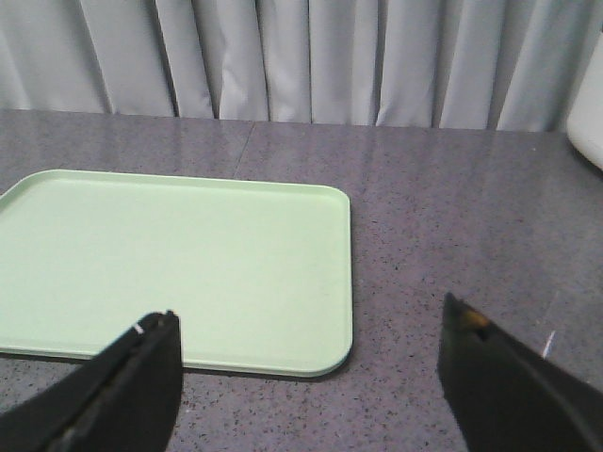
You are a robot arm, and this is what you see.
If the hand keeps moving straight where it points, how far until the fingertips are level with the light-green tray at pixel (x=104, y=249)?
12 inches
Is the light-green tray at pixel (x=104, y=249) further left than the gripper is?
Yep
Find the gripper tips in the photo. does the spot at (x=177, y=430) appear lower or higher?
Lower
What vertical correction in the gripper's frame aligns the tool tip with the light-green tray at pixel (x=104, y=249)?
Down by 5 inches
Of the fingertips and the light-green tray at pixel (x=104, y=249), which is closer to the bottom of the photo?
The fingertips
